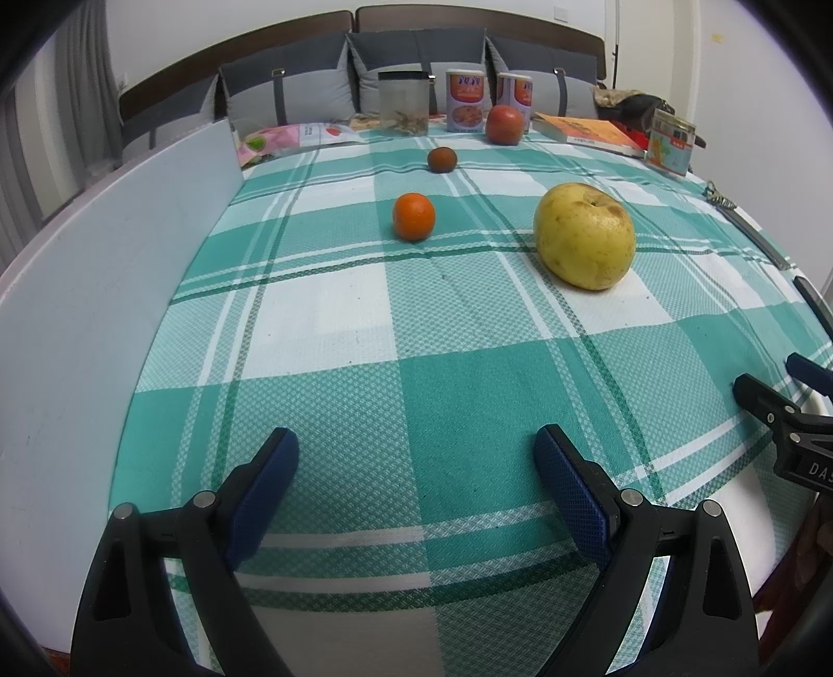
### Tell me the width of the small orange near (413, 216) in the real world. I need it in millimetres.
Approximately 28 mm.

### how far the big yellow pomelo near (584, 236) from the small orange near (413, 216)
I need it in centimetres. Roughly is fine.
10 cm

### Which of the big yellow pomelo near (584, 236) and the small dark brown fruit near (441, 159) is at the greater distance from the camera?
It would be the small dark brown fruit.

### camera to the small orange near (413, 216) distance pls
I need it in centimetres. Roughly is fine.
Depth: 19 cm.

